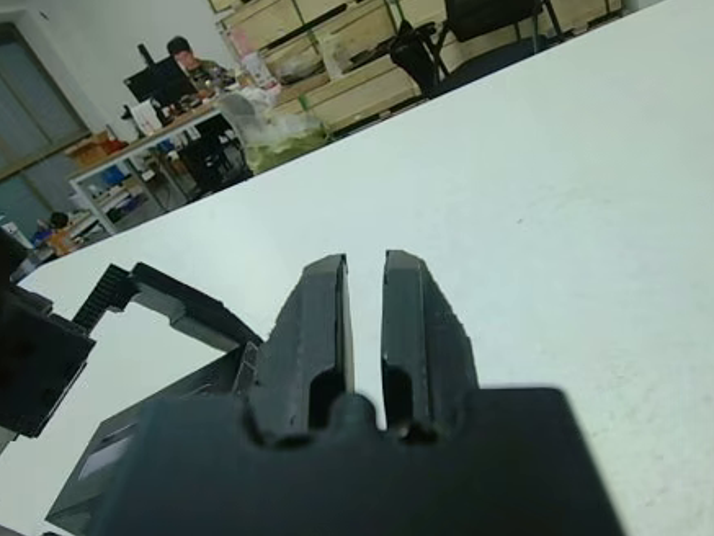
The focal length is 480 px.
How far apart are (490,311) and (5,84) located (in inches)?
197.14

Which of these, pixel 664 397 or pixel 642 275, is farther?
pixel 642 275

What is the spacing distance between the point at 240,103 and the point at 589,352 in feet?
7.900

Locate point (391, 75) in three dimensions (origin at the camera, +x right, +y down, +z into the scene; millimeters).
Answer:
(160, -890, 2282)

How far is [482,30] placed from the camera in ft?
6.762

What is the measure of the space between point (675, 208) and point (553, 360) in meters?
0.116

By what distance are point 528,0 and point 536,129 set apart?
1.875 m

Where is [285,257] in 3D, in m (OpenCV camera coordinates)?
(-0.062, -0.009, 0.421)

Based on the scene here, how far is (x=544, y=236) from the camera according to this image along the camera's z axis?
0.908 ft

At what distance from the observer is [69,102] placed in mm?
4458

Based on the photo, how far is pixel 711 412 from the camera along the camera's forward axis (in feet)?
0.506

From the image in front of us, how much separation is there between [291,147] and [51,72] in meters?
3.289

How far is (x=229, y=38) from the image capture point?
2605 millimetres

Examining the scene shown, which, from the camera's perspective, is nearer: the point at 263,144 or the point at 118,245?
the point at 118,245

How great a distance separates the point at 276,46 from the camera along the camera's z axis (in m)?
2.556

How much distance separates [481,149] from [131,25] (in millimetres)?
4375

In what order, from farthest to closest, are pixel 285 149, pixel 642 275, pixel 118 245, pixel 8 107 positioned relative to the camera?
pixel 8 107, pixel 285 149, pixel 118 245, pixel 642 275

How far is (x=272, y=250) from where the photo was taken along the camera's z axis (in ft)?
1.461

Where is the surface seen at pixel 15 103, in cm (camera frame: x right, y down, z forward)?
(-279.7, -134.4, 406.1)

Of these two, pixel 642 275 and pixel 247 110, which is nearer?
pixel 642 275

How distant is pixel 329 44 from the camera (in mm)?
2471

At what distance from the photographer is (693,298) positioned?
19.5 cm

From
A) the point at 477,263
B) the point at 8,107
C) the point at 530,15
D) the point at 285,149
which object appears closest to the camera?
the point at 477,263
